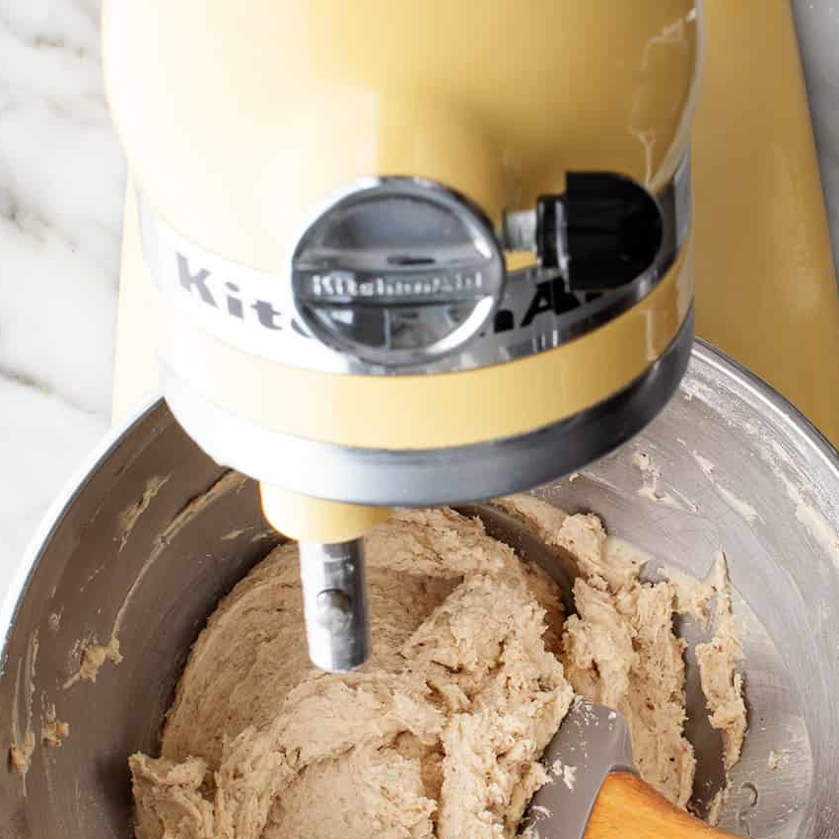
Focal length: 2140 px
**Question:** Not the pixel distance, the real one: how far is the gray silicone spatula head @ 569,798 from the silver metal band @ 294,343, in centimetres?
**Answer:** They're about 18.7 cm apart.

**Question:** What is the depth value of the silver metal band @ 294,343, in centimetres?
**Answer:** Maybe 39.1 cm.

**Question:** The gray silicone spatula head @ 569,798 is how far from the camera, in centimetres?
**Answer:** Approximately 53.9 cm.

